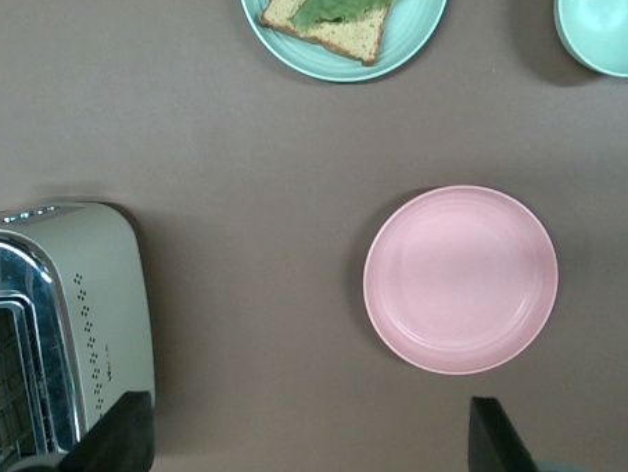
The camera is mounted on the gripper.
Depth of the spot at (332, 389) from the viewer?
0.594m

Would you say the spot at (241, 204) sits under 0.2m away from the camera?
no

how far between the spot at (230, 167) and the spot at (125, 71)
0.139m

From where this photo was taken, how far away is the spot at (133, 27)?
0.531m

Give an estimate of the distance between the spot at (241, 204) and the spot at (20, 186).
0.229m

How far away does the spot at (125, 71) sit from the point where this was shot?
0.540m

